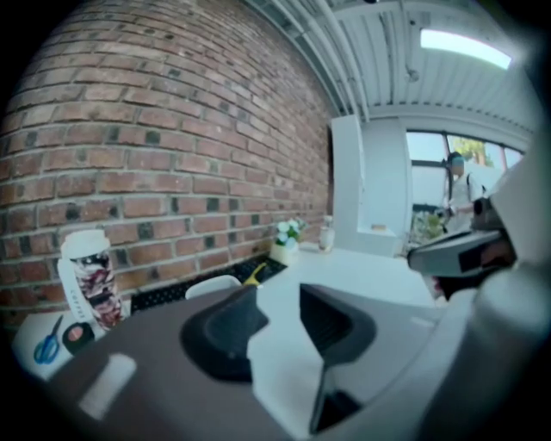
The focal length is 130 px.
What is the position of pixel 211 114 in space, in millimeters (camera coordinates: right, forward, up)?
(-205, 317, 340)

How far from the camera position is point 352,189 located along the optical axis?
1.049 m

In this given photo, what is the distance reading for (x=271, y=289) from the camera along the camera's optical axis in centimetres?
32.4

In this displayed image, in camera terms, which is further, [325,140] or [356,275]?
[325,140]

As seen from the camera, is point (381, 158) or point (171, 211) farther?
point (381, 158)

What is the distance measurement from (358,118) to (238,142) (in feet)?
7.454

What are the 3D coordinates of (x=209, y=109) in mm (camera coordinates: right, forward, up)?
(-210, 309, 353)

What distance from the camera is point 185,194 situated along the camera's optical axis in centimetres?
30.7

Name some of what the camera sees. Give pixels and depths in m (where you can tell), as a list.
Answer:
- knife [251, 277]
- box [211, 284]: 0.206 m

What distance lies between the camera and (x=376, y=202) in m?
1.829

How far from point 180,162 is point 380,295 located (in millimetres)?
638

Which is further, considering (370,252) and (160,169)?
(370,252)

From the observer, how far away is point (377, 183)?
1.794 m

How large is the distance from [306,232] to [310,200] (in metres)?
0.229

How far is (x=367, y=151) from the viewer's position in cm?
181.5

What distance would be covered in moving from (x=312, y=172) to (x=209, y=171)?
75.8 cm

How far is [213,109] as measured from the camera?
1.040ft

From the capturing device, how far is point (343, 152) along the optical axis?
1.051 meters
